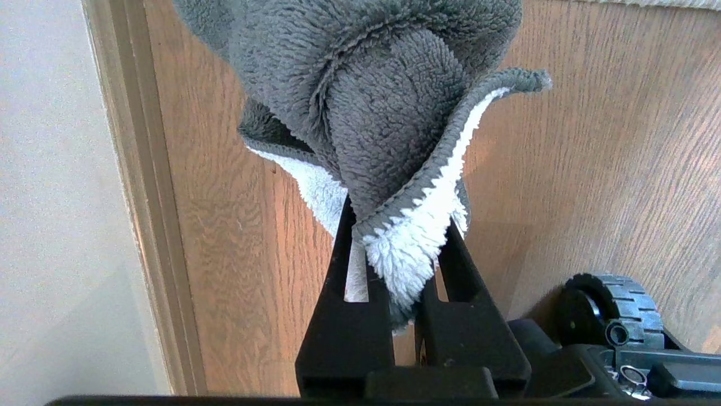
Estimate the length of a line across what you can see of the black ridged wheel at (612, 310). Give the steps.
Real size ≈ 12.9 cm
Opposite edges: (556, 308), (658, 312)
Size in pixels = √((658 - 556)² + (312 - 308)²) = 102 px
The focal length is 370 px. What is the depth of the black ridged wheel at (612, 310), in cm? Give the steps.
Depth = focal length · real size / size in pixels = 370 · 12.9 / 102 = 46.8 cm
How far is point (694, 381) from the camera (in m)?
0.344
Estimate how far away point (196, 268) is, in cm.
54.6
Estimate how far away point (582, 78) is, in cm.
42.5
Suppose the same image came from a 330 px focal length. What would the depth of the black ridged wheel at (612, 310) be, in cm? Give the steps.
Depth = focal length · real size / size in pixels = 330 · 12.9 / 102 = 41.7 cm
